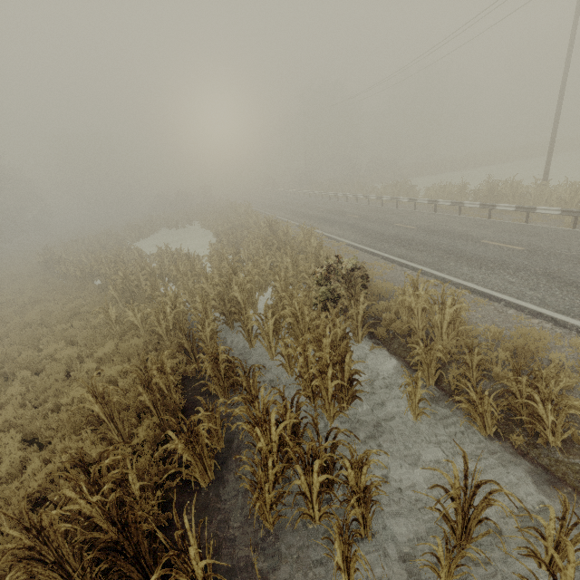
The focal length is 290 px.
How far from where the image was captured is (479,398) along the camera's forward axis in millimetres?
4715

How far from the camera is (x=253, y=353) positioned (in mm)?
8844

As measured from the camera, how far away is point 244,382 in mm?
6184

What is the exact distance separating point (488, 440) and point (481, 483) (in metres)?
2.37

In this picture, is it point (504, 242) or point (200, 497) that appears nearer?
point (200, 497)

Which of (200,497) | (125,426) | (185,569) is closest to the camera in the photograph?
(185,569)

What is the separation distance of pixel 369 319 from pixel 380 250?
240 inches

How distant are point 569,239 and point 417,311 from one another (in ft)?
29.8

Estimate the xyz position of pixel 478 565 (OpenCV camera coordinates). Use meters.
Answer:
(2.48, 3.60, 3.80)

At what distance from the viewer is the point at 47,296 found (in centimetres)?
1680

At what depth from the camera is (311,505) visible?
4285 millimetres

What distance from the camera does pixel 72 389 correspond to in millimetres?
7660

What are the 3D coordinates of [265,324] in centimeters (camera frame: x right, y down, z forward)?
(-66, 96, 795)

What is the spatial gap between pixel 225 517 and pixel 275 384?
3077 millimetres

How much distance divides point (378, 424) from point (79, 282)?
750 inches

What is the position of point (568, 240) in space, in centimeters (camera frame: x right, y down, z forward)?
(1089, -193, 1133)

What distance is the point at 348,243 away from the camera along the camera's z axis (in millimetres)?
16375

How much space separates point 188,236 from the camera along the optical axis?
32.1 metres

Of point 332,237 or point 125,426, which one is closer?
point 125,426

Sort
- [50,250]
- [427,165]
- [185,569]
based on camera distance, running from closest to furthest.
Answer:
[185,569], [50,250], [427,165]
